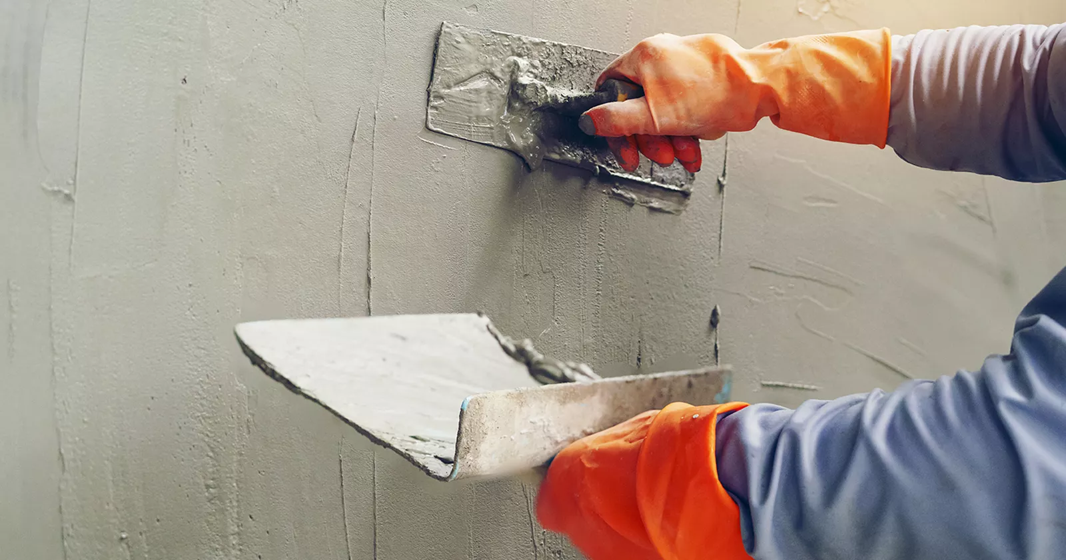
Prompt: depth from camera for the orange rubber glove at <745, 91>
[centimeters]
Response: 63.5 cm

